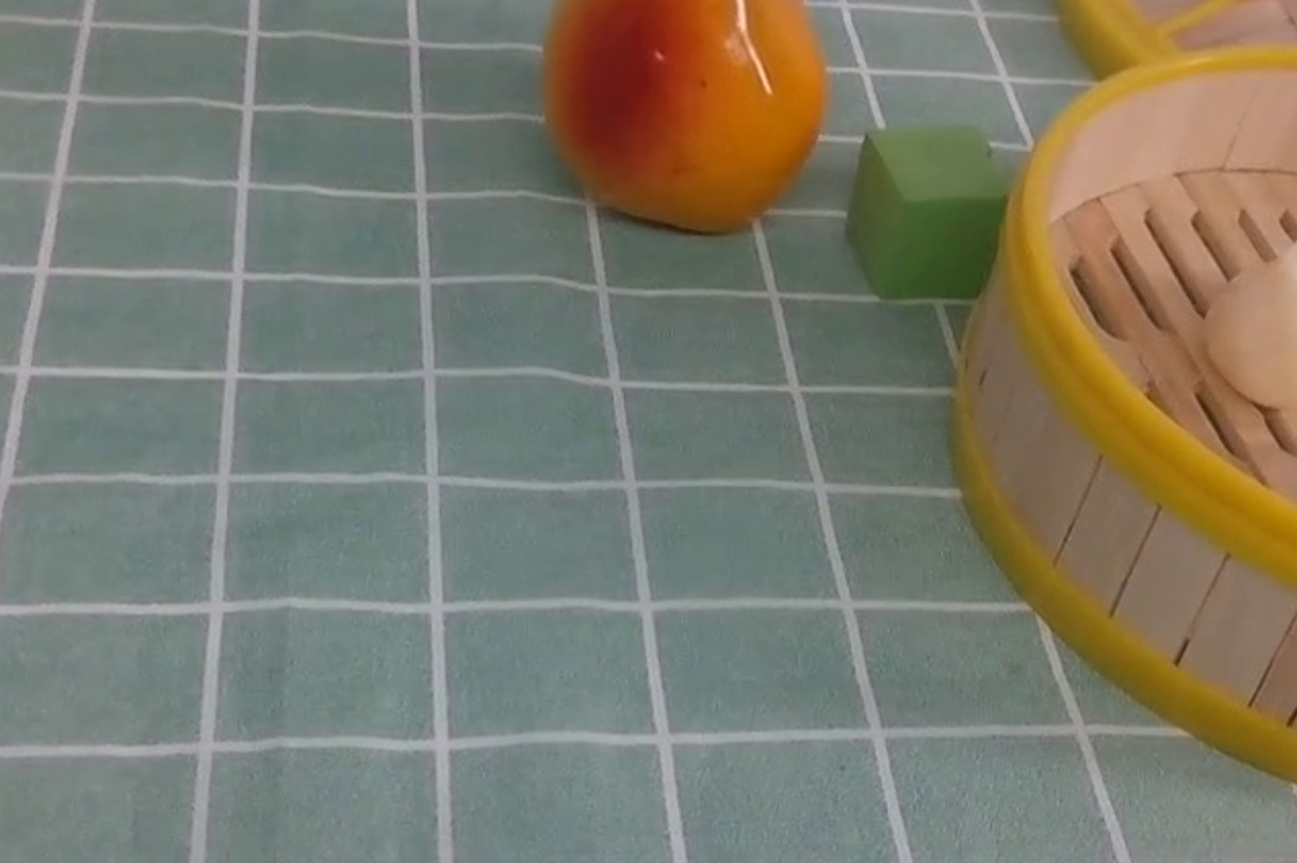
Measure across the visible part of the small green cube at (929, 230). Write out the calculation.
True size ≈ 4.7 cm
Endpoints: (929, 127), (929, 297)
Size in pixels = 297 - 127 = 170 px
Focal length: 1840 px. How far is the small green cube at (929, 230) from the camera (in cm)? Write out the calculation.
Depth = focal length × true size / size in pixels = 1840 × 4.7 / 170 = 50.9 cm
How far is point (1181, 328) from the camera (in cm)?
48.1
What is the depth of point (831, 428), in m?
0.48
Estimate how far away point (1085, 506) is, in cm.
41.4
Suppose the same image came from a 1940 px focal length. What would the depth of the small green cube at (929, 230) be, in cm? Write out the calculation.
Depth = focal length × true size / size in pixels = 1940 × 4.7 / 170 = 53.6 cm
